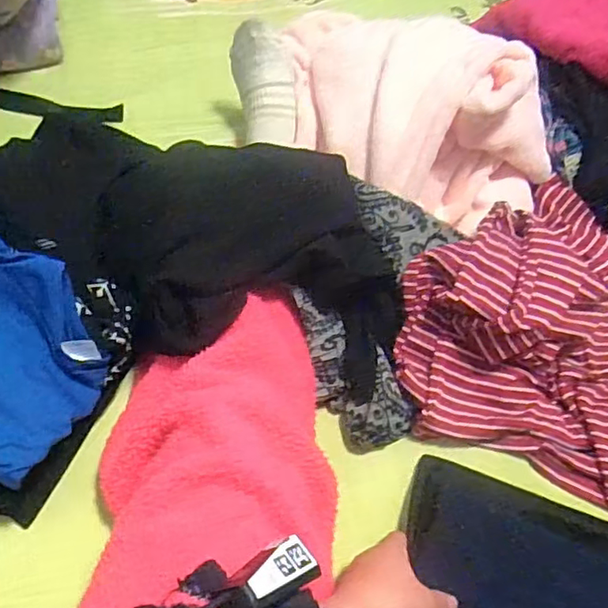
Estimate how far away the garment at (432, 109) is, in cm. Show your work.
Endpoints: (296, 128), (544, 128)
Actual span ≈ 26.6 cm
Apparent span = 544 − 296 = 248 px
Focal length ≈ 590 px
Depth = focal length × actual span / apparent span = 590 × 26.6 / 248 = 63.3 cm
